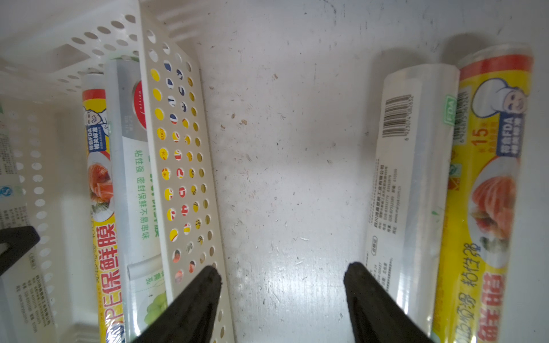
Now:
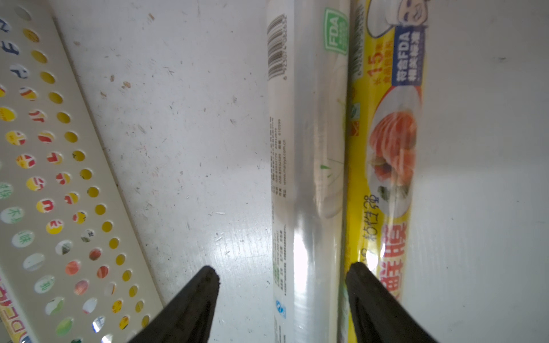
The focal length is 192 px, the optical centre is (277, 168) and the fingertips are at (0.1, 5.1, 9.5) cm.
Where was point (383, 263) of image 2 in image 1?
[483, 311]
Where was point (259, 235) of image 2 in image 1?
[338, 265]
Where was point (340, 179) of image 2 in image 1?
[442, 225]
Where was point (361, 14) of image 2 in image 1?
[465, 98]
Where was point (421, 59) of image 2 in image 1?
[521, 138]
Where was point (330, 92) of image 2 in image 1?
[444, 154]
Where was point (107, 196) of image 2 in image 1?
[211, 209]
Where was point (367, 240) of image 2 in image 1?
[465, 285]
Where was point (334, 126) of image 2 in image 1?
[444, 180]
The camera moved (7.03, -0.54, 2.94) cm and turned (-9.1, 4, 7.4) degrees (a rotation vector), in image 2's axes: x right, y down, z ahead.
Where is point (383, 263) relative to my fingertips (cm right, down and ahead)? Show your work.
Match in image 1: (483, 311)
Lens distortion: small
With the camera's turn undone = (483, 311) rotated by (9.1, -4, -7.4) degrees = (453, 239)
Shift in x = 453 - 383 = 70 px
Pixels from centre = 453 - 277 = 176 px
Depth = (focal length * move right - pixels from centre * move ahead) / shift = (192 * 7.03 - 176 * 2.94) / 70 = (1349.76 - 517.44) / 70 = 832.32 / 70 = 11.9 cm
Right of the camera ~ 6.5 cm
Down from the camera ~ 5.5 cm
From the fingertips = (right, down, depth) - fingertips = (6.5, 5.5, 11.9) - (0.1, 5.1, 9.5) = (6.4, 0.4, 2.4) cm
If I closed now, would that point be between the fingertips? no
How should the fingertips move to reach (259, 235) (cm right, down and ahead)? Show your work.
Match in image 1: (338, 265)
Lens distortion: small
With the camera's turn undone = (338, 265) rotated by (9.1, -4, -7.4) degrees = (329, 221)
Shift in x = 329 - 259 = 70 px
Pixels from centre = 329 - 277 = 52 px
Depth = (focal length * move right - pixels from centre * move ahead) / shift = (192 * 7.03 - 52 * 2.94) / 70 = (1349.76 - 152.88) / 70 = 1196.88 / 70 = 17.1 cm
Right of the camera ~ -1.6 cm
Down from the camera ~ 5.5 cm
From the fingertips = (right, down, depth) - fingertips = (-1.6, 5.5, 17.1) - (0.1, 5.1, 9.5) = (-1.7, 0.4, 7.6) cm
If I closed now, would that point be between the fingertips? no
